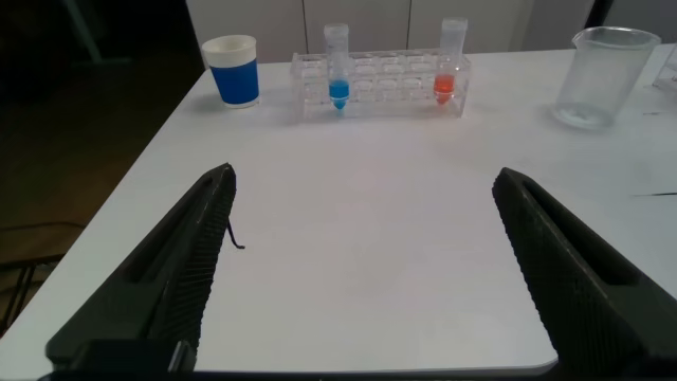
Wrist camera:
What depth would a depth sensor at the camera report for pixel (533, 91)? Roughly is fine. Roughly 533 mm
What depth would a depth sensor at the camera report for pixel (571, 47)? Roughly is fine. Roughly 1183 mm
What depth would a depth sensor at the camera report for pixel (629, 324)? Roughly is fine. Roughly 62 mm
